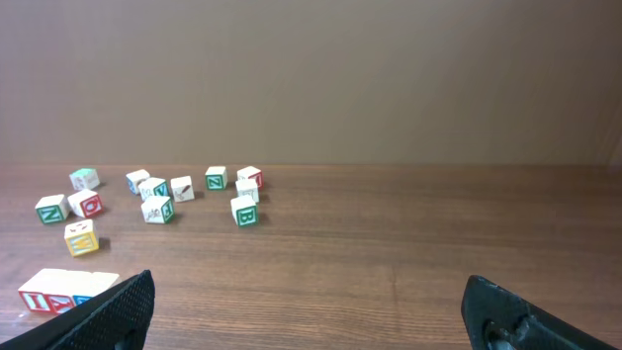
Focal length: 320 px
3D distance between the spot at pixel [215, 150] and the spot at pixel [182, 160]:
0.08 metres.
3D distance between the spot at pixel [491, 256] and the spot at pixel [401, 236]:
0.11 metres.
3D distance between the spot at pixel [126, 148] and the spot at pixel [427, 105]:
0.60 metres.
